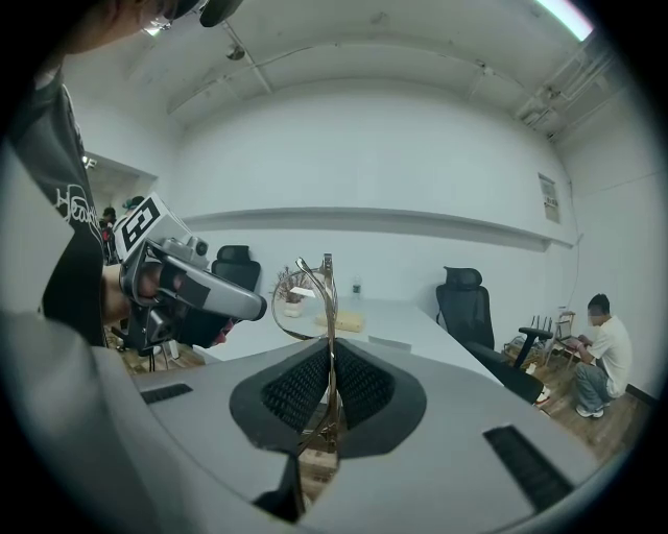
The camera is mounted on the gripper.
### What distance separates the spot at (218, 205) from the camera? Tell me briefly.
It's about 133 cm away.

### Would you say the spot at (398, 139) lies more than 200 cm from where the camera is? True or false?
False

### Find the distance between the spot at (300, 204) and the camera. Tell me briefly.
The camera is 121 cm from the spot at (300, 204).

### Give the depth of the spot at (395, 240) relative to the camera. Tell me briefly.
Somewhere near 125 cm.

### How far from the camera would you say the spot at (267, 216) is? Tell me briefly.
140 cm or so.

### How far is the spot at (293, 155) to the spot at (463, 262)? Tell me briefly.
Best guess: 177 cm.

